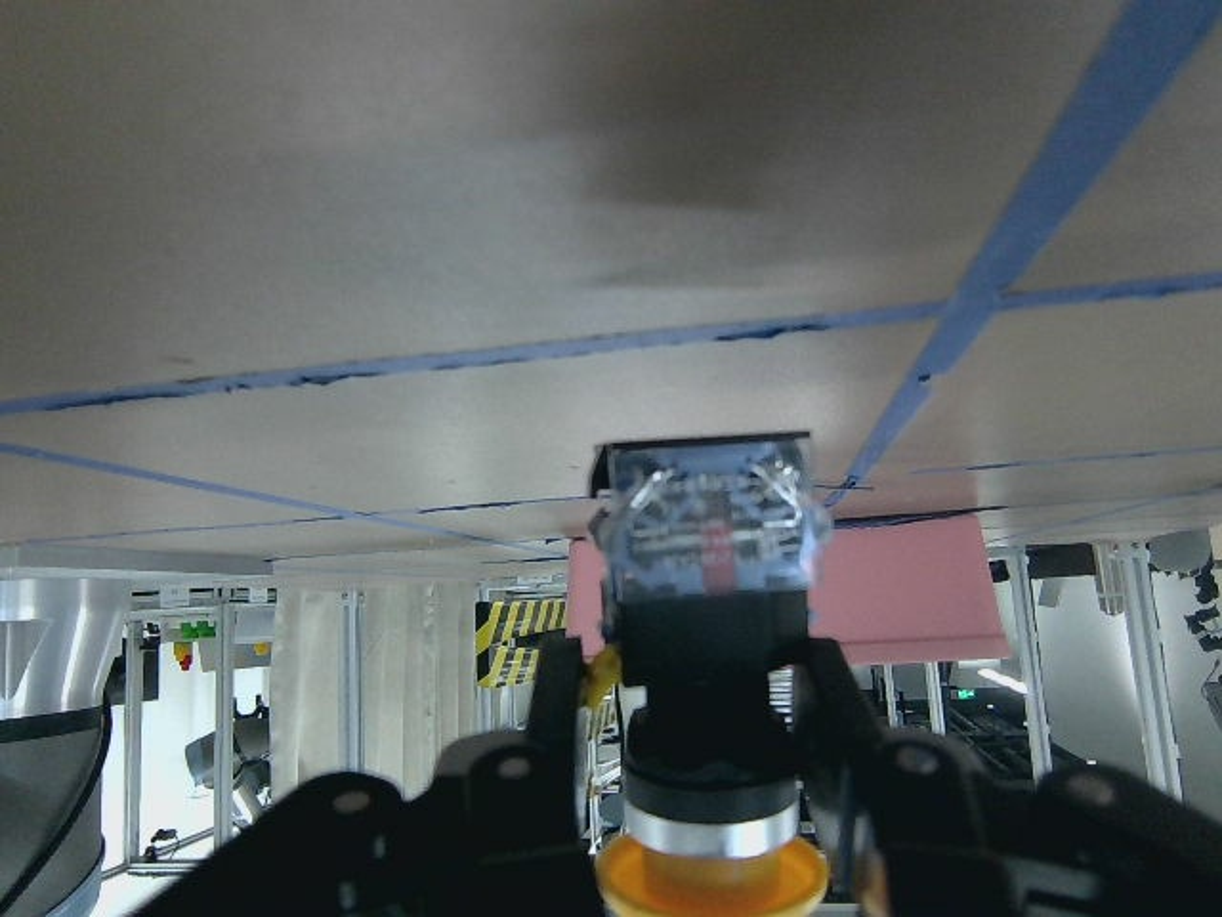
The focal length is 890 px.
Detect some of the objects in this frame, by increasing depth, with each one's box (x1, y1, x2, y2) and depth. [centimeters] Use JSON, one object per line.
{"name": "pink box", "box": [567, 516, 1012, 665], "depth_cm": 62.5}
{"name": "white metal frame", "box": [1115, 544, 1182, 800], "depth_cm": 119.0}

